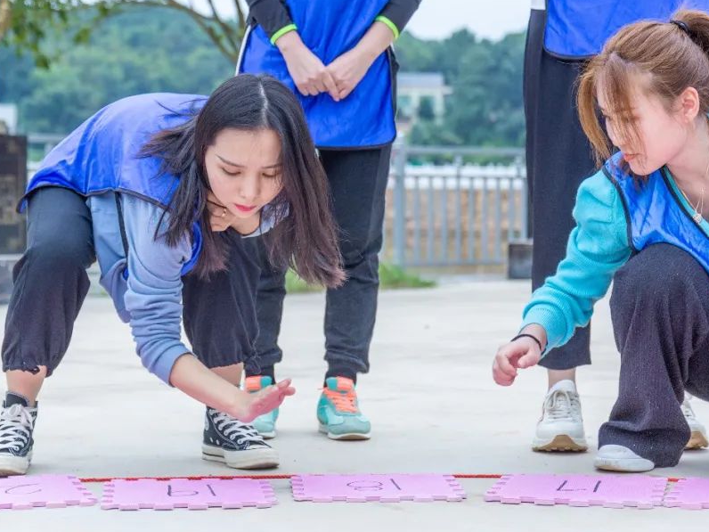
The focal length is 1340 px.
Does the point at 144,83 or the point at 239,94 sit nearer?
the point at 239,94

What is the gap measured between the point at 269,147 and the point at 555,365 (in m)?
0.97

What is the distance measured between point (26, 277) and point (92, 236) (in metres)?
0.15

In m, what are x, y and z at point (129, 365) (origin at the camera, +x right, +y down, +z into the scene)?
(-0.75, 0.33, 4.47)

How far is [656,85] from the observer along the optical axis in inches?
93.8

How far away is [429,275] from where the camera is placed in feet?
37.0

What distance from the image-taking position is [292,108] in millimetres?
2407

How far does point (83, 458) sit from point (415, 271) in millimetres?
8417

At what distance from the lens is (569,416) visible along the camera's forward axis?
2.87 m

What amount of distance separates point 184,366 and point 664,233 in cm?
92

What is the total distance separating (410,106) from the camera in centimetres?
3841

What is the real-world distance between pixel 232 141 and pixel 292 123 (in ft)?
0.38

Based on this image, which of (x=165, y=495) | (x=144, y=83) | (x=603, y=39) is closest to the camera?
(x=165, y=495)

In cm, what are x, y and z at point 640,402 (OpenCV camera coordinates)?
(53, 25, 249)

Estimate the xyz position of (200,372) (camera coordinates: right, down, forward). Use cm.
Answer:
(-26, 18, 231)

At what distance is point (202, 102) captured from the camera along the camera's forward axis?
8.66 ft

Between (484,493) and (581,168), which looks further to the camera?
(581,168)

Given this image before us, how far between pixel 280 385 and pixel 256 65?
1.26 m

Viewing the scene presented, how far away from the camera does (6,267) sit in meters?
7.54

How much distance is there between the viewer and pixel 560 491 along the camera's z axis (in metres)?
2.32

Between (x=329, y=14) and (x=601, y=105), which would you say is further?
(x=329, y=14)

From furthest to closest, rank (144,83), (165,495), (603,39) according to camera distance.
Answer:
(144,83)
(603,39)
(165,495)

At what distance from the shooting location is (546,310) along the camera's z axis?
99.3 inches
